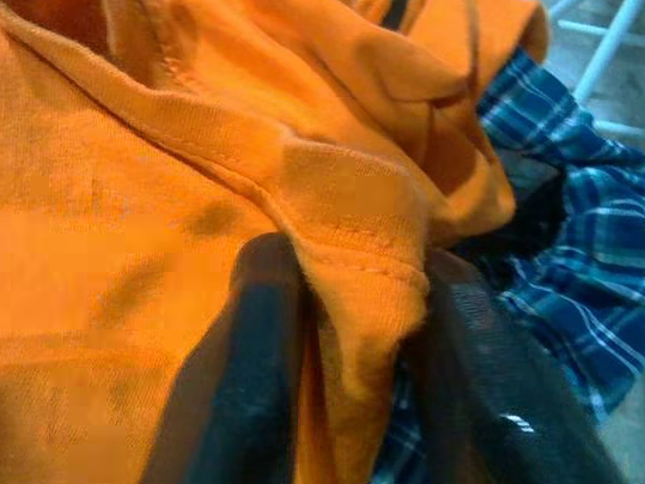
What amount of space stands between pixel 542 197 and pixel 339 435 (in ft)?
0.35

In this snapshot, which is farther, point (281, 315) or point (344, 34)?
point (344, 34)

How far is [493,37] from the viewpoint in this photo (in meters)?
0.13

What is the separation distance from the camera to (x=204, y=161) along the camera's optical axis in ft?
0.36

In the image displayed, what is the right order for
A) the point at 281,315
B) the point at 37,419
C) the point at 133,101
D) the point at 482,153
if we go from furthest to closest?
the point at 482,153
the point at 133,101
the point at 37,419
the point at 281,315

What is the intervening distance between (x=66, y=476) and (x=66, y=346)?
0.02m

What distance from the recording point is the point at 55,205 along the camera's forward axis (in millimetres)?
109

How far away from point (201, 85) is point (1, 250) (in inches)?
2.27

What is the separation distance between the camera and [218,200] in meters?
0.11

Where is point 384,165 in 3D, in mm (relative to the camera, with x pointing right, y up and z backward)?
(10, 13, -81)

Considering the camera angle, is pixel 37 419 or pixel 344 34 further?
pixel 344 34

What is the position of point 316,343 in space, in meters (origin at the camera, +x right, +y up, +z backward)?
(-0.001, -0.016, -0.079)

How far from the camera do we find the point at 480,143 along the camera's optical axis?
0.13m

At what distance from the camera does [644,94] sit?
97.1cm

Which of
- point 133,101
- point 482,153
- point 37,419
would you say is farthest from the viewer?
point 482,153

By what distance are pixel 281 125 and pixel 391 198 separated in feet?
0.12

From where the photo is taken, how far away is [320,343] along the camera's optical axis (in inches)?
3.09

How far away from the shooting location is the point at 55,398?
8.8cm

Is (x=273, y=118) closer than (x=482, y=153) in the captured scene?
Yes

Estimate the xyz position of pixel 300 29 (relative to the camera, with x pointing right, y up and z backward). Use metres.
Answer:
(-0.005, 0.050, -0.113)

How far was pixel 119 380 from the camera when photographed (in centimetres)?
9.2

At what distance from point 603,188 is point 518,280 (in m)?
0.04
